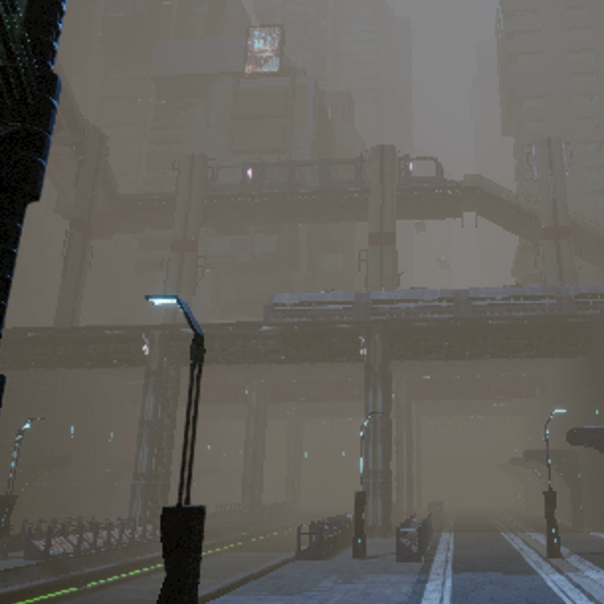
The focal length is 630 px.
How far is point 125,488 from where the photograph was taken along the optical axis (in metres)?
63.9

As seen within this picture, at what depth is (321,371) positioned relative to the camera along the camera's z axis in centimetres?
5483

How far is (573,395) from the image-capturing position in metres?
41.6

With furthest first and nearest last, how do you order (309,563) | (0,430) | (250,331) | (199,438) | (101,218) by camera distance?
(199,438), (101,218), (0,430), (250,331), (309,563)

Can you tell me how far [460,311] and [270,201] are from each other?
82.9ft

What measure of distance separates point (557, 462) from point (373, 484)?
12878 mm

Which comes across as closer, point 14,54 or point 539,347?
point 14,54

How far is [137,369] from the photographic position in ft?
183

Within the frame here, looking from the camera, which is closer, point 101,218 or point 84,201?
point 84,201

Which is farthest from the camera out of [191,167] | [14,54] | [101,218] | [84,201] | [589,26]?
[589,26]

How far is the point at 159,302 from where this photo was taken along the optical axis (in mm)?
10793

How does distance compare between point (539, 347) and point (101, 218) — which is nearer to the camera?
point (539, 347)

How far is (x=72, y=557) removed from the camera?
96.4ft

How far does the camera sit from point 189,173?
56.4 m

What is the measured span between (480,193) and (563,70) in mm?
26634

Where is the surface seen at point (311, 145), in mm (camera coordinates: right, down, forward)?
(1403, -17658, 71293)

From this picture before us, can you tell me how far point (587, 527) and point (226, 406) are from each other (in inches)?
1773

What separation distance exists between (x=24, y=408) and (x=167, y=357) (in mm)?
15505

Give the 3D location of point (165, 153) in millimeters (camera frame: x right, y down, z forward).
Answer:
(-15845, -17996, 79268)

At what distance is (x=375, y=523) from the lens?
37912 mm

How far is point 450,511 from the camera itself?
6615 centimetres

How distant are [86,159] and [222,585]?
39.4m

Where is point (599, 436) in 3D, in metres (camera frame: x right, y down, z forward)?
(12.04, 5.47, 24.30)
